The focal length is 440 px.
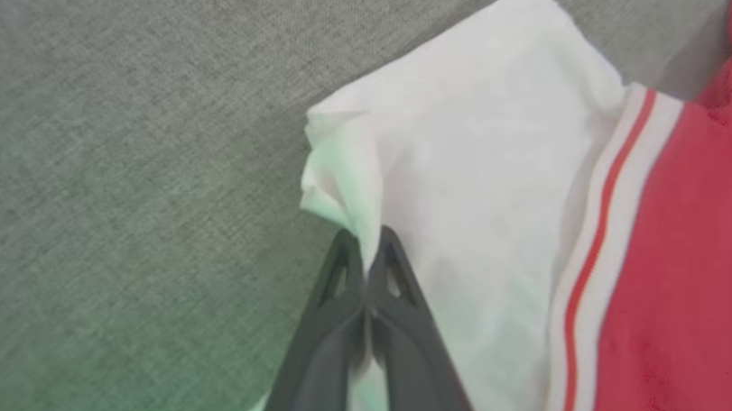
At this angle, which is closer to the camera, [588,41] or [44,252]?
[44,252]

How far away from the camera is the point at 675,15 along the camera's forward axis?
0.194 metres

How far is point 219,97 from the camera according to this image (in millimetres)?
131

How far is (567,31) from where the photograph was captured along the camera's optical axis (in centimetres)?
15.5

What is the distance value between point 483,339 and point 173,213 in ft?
0.302

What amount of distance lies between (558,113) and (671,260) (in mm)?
63

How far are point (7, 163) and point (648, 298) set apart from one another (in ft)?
0.626

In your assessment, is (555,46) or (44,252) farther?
(555,46)

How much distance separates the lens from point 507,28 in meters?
0.149

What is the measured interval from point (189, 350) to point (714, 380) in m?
0.163

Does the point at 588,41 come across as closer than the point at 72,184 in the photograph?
No

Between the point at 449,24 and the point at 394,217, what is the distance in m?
0.081

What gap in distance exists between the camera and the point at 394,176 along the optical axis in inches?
4.99

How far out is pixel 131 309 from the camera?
4.52 inches

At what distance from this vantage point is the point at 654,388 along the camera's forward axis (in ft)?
0.458

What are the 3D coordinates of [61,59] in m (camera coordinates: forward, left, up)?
(0.122, 0.087, 0.042)

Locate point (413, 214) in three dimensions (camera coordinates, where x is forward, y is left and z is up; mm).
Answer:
(126, -13, -2)

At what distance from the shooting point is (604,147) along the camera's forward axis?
0.149 metres

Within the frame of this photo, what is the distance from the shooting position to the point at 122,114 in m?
0.123

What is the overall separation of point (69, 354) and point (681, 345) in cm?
17.7

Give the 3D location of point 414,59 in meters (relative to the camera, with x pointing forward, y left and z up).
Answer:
(0.137, -0.015, 0.046)
